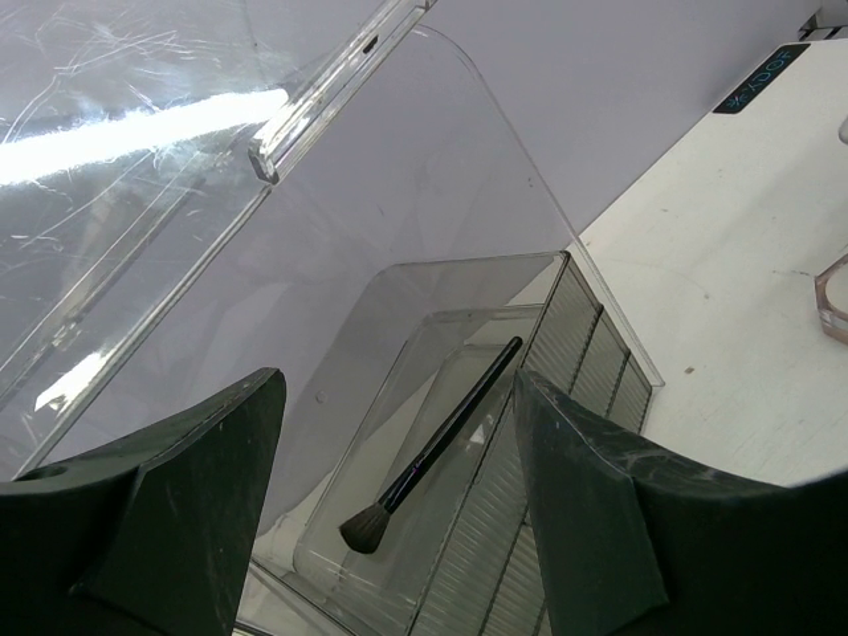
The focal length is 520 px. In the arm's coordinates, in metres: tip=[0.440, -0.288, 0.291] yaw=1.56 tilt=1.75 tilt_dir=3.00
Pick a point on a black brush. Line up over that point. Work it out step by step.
Black brush: at (363, 530)
Where the gripper would land: below the picture
Gap right in the picture ≈ -0.137 m
Gap up in the picture ≈ 0.070 m
Picture right, in the arm's axes = (cos(yaw), sin(yaw)) = (cos(1.56), sin(1.56)) = (0.011, 1.000)
Picture up, in the arm's axes = (-sin(yaw), cos(yaw)) = (-1.000, 0.011)
Move = gap right × picture right + gap up × picture up = -0.137 × (0.011, 1.000) + 0.070 × (-1.000, 0.011) = (-0.072, -0.136) m
Goal = tip + move = (0.440, -0.288) + (-0.072, -0.136) = (0.368, -0.424) m
Distance to move = √((-0.072)² + (-0.136)²) = 0.154 m
Already lined up (within 0.02 m)? 0.154 ≥ 0.02, so no
